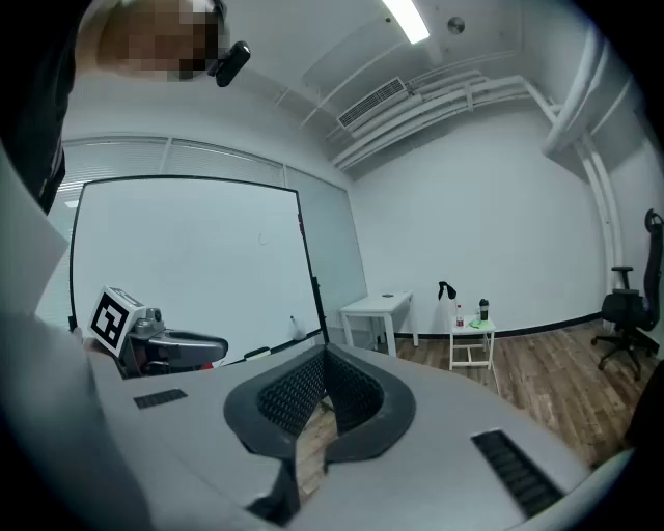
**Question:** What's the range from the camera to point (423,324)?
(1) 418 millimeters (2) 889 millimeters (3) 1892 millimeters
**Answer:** 3

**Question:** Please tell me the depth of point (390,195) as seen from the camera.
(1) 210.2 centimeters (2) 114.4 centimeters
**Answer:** 1

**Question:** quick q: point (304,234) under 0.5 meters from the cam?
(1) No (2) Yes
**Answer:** 1

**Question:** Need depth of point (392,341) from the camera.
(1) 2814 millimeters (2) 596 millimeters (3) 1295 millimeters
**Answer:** 3

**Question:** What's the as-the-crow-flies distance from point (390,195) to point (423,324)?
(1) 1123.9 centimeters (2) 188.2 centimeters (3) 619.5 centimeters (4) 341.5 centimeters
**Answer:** 2

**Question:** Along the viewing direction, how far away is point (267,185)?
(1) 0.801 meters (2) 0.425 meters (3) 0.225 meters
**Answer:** 1

